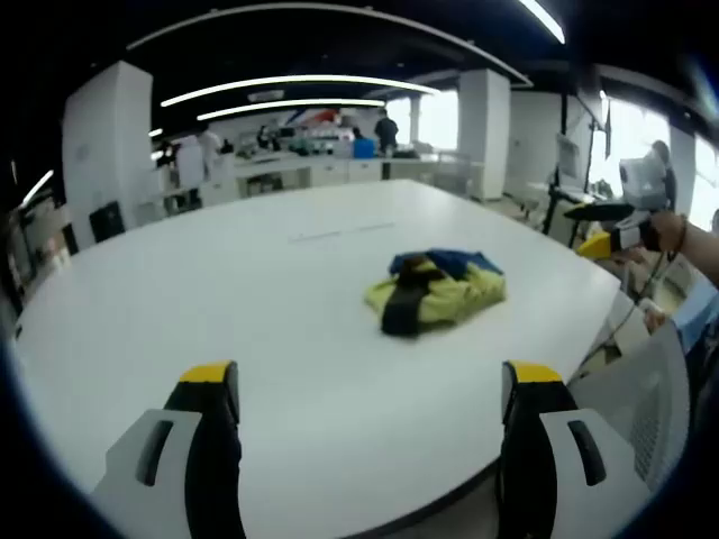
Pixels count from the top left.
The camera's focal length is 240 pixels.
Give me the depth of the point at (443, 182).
About 276 centimeters.
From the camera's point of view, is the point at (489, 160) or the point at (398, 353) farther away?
The point at (489, 160).
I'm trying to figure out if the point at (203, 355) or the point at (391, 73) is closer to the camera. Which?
The point at (203, 355).
